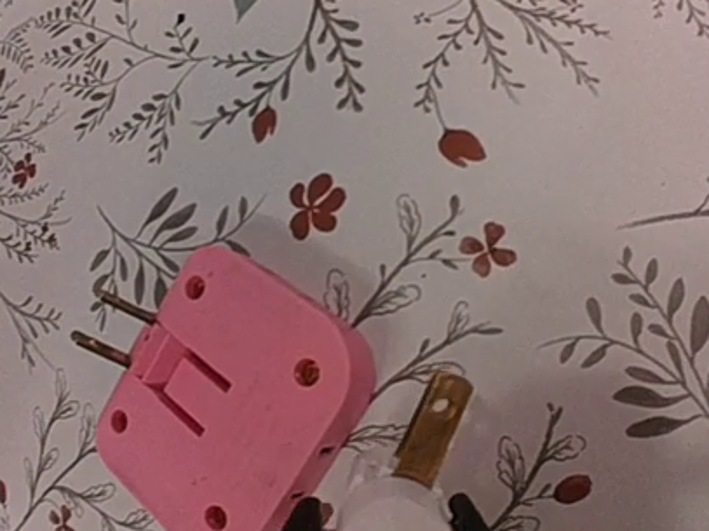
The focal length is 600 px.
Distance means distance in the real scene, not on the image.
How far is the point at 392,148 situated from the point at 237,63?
2.42 inches

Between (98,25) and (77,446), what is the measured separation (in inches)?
6.13

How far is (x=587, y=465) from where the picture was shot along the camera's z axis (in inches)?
4.42

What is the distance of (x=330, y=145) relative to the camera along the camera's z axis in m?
0.152

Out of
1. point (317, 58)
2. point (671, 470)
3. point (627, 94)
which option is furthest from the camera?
point (317, 58)

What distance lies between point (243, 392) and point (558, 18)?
0.119m

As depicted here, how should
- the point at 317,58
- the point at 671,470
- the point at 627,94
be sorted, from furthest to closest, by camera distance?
the point at 317,58 → the point at 627,94 → the point at 671,470

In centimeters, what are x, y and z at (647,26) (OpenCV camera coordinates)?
(7.3, -5.9, 12.7)

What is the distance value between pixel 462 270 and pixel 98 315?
0.357 ft

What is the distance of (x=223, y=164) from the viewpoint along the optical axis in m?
0.164

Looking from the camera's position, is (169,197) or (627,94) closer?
(627,94)

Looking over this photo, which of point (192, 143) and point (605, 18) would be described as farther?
point (192, 143)

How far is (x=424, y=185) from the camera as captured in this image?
140 mm

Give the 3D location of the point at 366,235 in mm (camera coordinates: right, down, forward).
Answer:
(3, -7, 142)

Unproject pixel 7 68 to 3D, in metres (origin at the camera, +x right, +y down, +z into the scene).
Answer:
(-0.157, -0.085, 0.225)

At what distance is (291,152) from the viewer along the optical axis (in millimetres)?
156

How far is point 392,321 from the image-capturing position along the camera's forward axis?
13.5cm

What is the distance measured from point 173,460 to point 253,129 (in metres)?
0.091

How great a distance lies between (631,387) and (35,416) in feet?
0.562

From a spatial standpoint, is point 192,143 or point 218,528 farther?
point 192,143

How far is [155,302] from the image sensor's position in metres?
0.161

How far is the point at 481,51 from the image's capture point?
0.468ft

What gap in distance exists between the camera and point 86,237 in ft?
0.585
